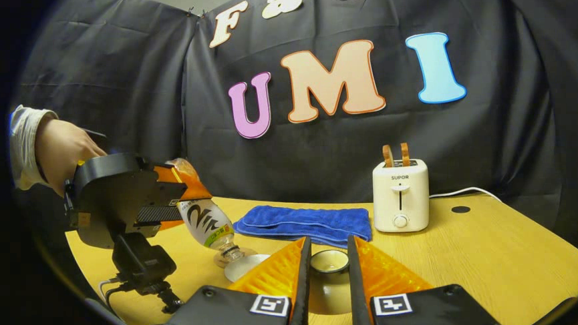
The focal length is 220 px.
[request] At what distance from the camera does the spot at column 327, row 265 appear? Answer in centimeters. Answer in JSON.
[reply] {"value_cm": 12.0}
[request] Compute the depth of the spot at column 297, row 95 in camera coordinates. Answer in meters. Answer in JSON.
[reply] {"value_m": 0.825}
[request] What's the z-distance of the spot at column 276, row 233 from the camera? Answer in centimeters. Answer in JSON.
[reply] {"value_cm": 49.4}
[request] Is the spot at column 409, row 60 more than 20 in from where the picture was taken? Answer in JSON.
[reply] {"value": true}
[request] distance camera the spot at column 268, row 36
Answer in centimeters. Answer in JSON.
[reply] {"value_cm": 91.9}
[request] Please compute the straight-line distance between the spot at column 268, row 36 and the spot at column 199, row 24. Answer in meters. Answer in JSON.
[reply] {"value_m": 0.888}
